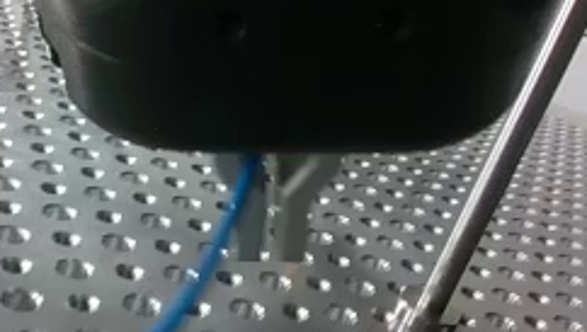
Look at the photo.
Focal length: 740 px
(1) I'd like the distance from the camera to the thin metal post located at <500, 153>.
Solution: It's roughly 0.194 m from the lens.
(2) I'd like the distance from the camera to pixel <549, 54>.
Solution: It's roughly 0.185 m from the lens.
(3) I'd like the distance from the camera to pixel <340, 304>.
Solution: It's roughly 0.205 m from the lens.
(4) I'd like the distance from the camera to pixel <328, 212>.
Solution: It's roughly 0.263 m from the lens.
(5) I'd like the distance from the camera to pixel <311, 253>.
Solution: It's roughly 0.229 m from the lens.
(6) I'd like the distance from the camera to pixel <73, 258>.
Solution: It's roughly 0.181 m from the lens.
